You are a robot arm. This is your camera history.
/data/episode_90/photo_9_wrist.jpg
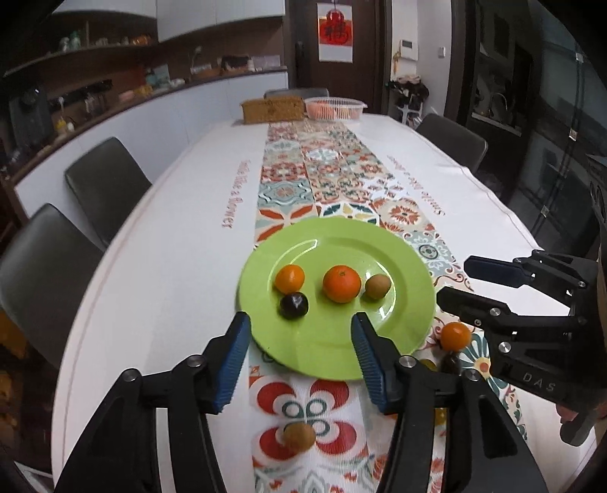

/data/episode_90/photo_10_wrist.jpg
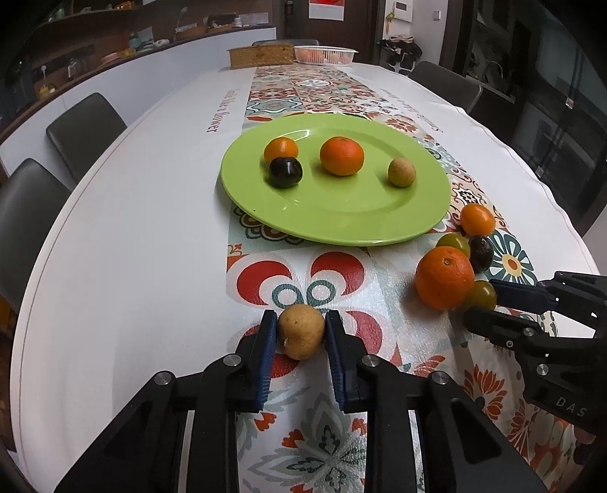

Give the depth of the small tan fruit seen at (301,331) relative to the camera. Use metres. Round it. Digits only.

0.10

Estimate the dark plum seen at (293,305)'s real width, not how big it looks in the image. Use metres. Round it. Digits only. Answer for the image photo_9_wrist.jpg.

0.03

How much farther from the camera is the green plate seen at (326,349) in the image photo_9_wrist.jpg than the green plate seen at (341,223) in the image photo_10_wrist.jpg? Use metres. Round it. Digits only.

0.05

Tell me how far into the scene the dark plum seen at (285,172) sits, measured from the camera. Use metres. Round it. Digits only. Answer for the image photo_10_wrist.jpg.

0.18

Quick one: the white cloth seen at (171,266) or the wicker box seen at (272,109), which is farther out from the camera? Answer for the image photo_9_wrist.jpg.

wicker box

